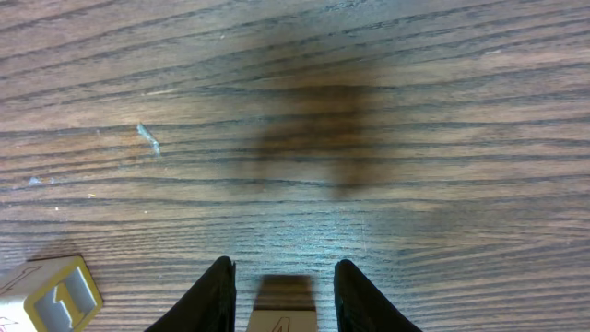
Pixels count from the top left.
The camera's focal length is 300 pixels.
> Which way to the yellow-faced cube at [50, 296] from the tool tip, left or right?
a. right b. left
b
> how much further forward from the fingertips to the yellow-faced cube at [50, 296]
1.4 centimeters.
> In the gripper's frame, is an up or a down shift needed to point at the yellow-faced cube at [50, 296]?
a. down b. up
a
